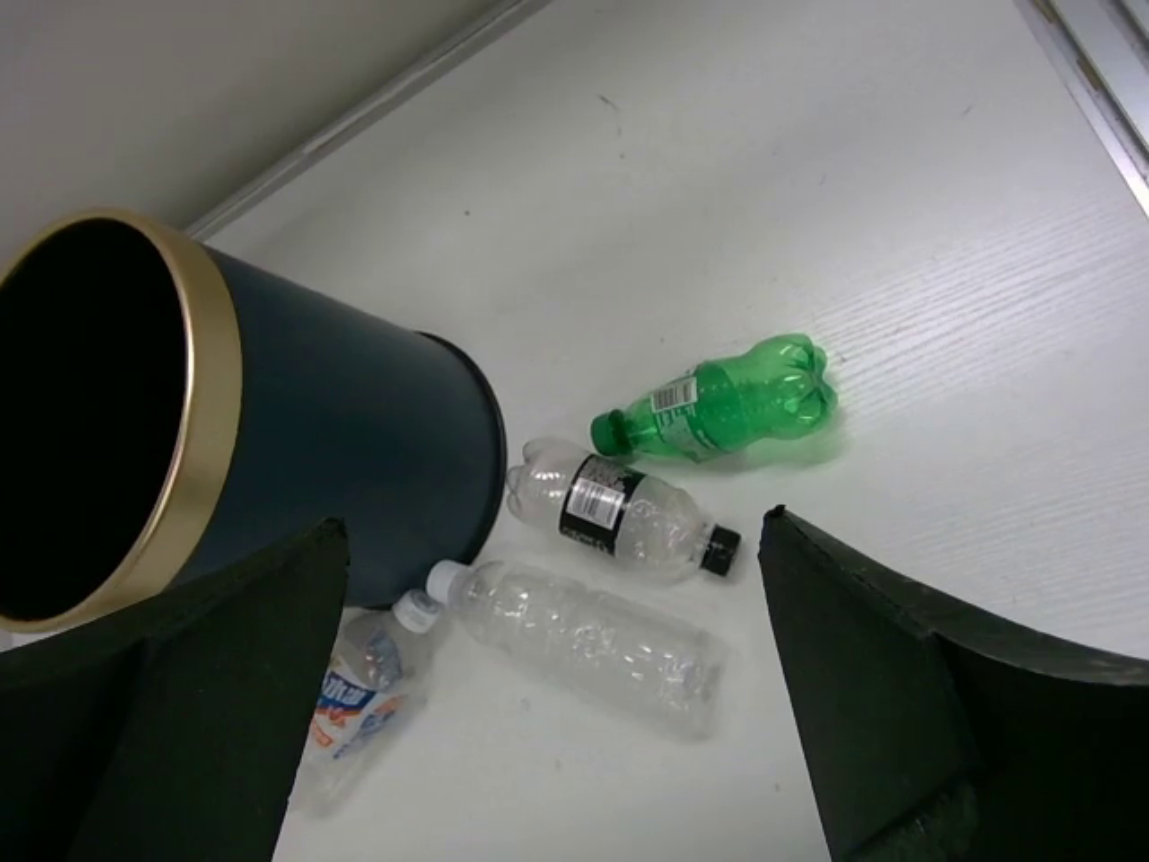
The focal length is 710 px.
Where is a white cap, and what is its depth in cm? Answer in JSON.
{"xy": [449, 570], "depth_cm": 51.4}
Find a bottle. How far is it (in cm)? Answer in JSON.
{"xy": [571, 492], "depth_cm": 45.7}
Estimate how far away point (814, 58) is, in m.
0.49
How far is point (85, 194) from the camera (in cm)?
71.1
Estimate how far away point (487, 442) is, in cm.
53.0
